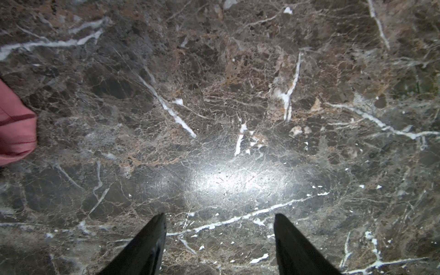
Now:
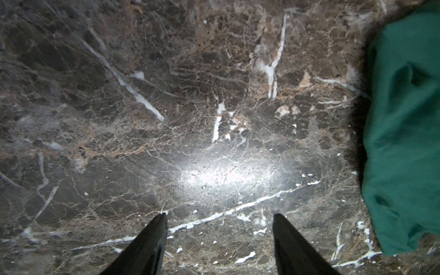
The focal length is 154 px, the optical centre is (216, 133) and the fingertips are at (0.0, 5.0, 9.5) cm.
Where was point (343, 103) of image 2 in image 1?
[350, 124]
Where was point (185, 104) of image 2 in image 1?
[213, 124]
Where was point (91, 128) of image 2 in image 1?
[139, 142]
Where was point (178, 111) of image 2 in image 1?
[208, 129]
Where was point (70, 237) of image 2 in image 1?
[114, 230]
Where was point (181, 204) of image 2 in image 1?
[205, 208]
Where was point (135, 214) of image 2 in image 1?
[167, 214]
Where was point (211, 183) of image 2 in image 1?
[232, 190]
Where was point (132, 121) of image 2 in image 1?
[170, 137]
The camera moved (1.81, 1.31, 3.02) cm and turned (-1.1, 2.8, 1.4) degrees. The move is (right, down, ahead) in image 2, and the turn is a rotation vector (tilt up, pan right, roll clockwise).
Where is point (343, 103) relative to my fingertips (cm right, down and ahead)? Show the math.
Same point in image 1: (350, 124)
Lens distortion: small
Corrected for the turn = (350, 124) rotated by (1.1, -2.8, -1.4) degrees = (337, 118)
Shift in y = 118 - 103 = 15 px
Pixels from centre = 118 - 133 = -15 px
Depth = (focal length * move down - pixels from centre * move ahead) / shift = (154 * 1.31 - (-15) * 3.02) / 15 = (201.74 - (-45.3)) / 15 = 247.04 / 15 = 16.5 cm
Right of the camera: about 13.6 cm
Down from the camera: about -3.0 cm
From the fingertips = (right, down, depth) - fingertips = (13.6, -3.0, 16.5) - (0.0, 5.0, 9.5) = (13.6, -8.0, 7.0) cm
Between the fingers? no
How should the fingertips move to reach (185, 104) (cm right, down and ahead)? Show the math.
Same point in image 1: (213, 124)
Lens distortion: small
Corrected for the turn = (213, 124) rotated by (1.1, -2.8, -1.4) degrees = (205, 121)
Shift in x = 205 - 185 = 20 px
Pixels from centre = 205 - 216 = -11 px
Depth = (focal length * move right - pixels from centre * move ahead) / shift = (154 * 1.81 - (-11) * 3.02) / 20 = (278.74 - (-33.22)) / 20 = 311.96 / 20 = 15.6 cm
Right of the camera: about -3.1 cm
Down from the camera: about -2.7 cm
From the fingertips = (right, down, depth) - fingertips = (-3.1, -2.7, 15.6) - (0.0, 5.0, 9.5) = (-3.1, -7.7, 6.1) cm
Between the fingers? no
